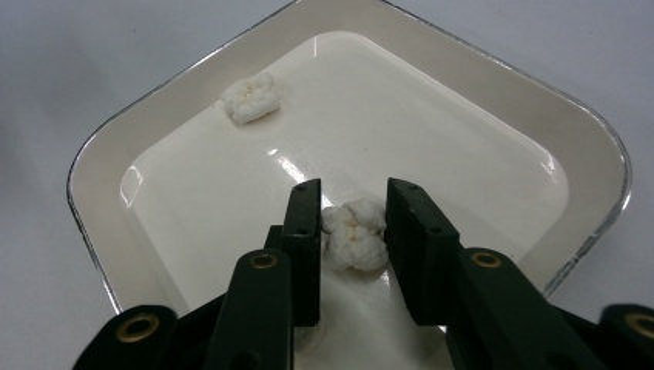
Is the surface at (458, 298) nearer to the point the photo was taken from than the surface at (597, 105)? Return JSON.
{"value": true}

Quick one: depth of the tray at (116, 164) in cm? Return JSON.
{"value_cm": 13.9}

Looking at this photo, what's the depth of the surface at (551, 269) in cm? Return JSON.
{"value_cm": 8.7}

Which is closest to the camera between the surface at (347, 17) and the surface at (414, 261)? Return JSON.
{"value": "surface at (414, 261)"}

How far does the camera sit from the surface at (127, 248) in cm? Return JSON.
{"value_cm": 12.3}

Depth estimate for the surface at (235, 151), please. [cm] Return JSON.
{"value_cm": 14.0}

